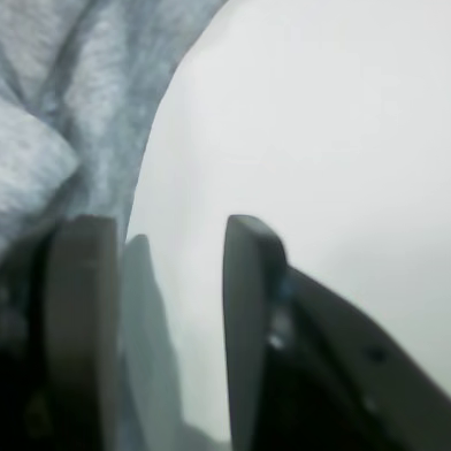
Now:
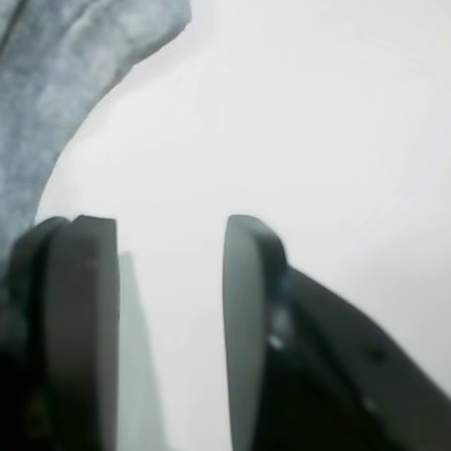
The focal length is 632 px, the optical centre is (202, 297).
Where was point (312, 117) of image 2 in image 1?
[444, 29]
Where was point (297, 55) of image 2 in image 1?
out of view
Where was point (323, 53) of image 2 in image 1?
out of view
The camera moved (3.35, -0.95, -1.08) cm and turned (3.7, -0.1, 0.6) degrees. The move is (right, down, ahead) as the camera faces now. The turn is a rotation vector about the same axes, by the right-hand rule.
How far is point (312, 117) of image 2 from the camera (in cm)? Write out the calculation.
Match in image 1: (444, 29)
Lens distortion: small
With the camera's turn undone = (444, 29) rotated by (-3.7, 0.1, -0.6) degrees = (437, 73)
Parallax in x = 437 - 312 = 125 px
Pixels from centre = 437 - 202 = 235 px
Depth = (focal length × move right - pixels from centre × move ahead) / parallax = (632 × 3.35 - 235 × (-1.08)) / 125 = (2117.2 - (-253.8)) / 125 = 2371 / 125 = 19.0 cm
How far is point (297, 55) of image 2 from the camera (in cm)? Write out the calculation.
Match in image 1: out of view, so can't triangulate
Estimated depth ≈ 18.3 cm
